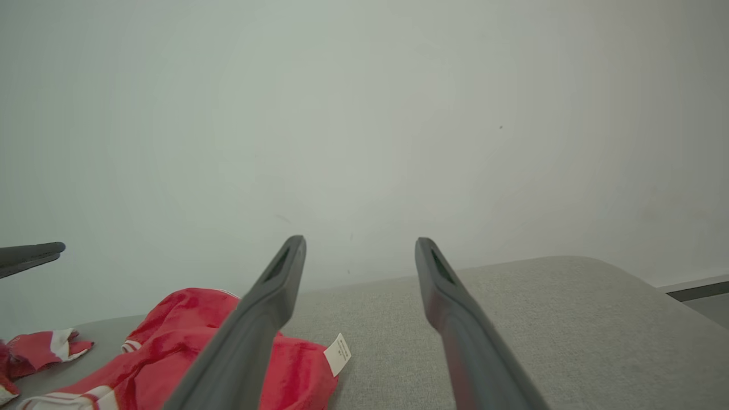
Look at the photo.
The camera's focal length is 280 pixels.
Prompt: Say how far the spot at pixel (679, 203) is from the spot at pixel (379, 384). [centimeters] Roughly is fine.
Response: 81 cm

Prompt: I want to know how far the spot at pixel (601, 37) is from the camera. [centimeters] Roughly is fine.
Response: 53 cm

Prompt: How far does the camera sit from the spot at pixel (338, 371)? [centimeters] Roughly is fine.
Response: 26 cm

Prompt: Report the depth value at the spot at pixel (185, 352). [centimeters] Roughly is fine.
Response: 23 cm

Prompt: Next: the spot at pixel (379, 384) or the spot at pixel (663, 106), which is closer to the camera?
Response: the spot at pixel (379, 384)

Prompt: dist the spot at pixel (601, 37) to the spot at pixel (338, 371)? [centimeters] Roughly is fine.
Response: 75 cm

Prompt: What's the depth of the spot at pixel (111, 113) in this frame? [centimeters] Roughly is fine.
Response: 65 cm

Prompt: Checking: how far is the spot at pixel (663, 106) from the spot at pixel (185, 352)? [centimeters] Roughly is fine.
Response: 91 cm

